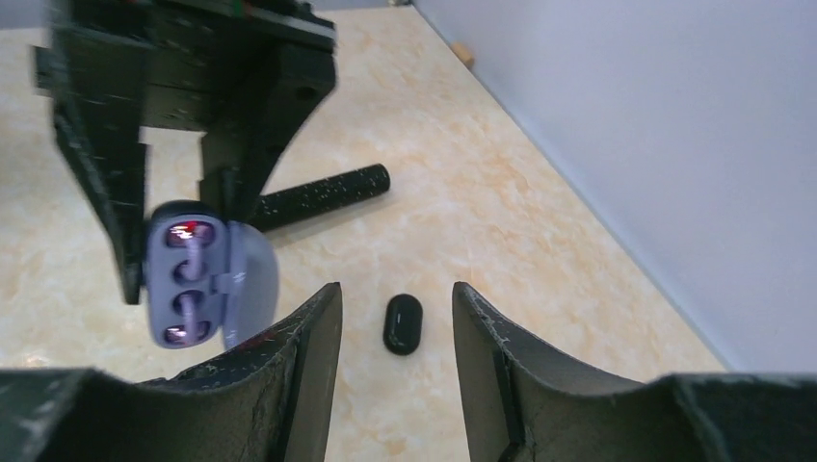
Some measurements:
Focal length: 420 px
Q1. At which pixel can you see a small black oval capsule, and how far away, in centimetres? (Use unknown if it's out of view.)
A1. 403,323, 43 cm

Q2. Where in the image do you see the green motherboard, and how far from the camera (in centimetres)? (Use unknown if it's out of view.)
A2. unknown

